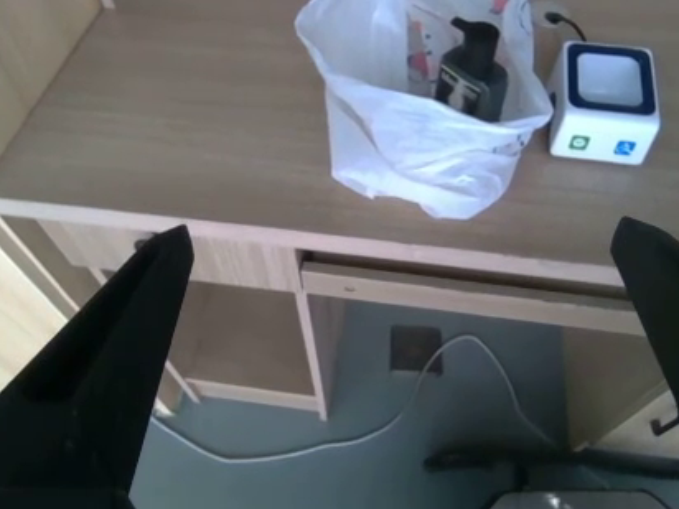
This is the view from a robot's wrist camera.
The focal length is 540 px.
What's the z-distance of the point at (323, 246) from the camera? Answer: 52 centimeters.
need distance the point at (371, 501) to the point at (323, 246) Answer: 67 centimeters.
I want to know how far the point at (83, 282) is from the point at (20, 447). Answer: 71 centimeters.
